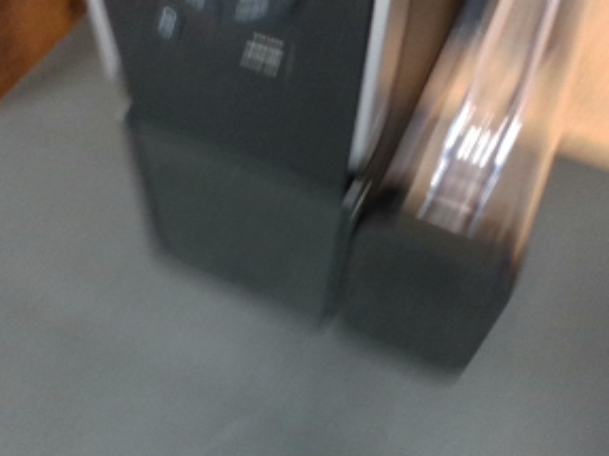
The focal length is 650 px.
### What's the length of the vector from pixel (457, 211) to pixel (285, 418), in inches? Tell me briefly.
It's about 8.9 in.

### What's the length of the vector from pixel (357, 412) to pixel (535, 43), in inches? Tell me briefly.
It's about 10.9 in.

### What's the length of the vector from pixel (160, 342) to pixel (26, 172), in inches? Tell me briefly.
It's about 8.2 in.

### Which has the lower depth value, pixel (535, 43) or pixel (160, 342)? Tell me briefly.
Looks like pixel (535, 43).

